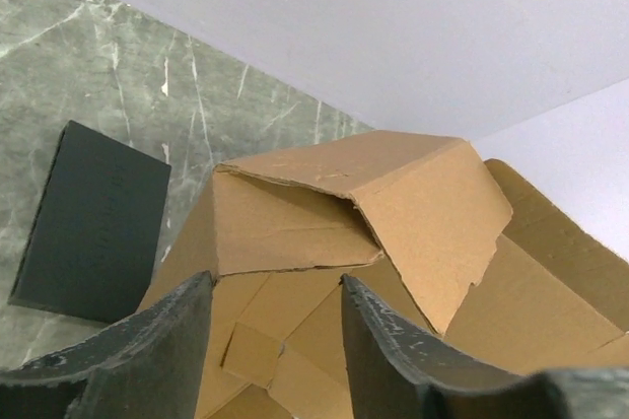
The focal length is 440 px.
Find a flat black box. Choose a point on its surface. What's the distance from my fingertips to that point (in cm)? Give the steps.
Where the fingertips would meet: pixel (276, 282), depth ≈ 14.9 cm
Flat black box: pixel (94, 223), depth ≈ 36.6 cm
Ahead = object depth − fingertip depth = 36.6 − 14.9 = 21.7 cm
Right of the fingertips ≈ -16.1 cm
Down from the fingertips ≈ -2.4 cm
Distance = √(ahead² + right² + down²) = √(21.7² + (-16.1)² + (-2.4)²) = 27.1 cm
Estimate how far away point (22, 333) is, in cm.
32.9
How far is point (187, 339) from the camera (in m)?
0.121
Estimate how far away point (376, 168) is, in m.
0.207
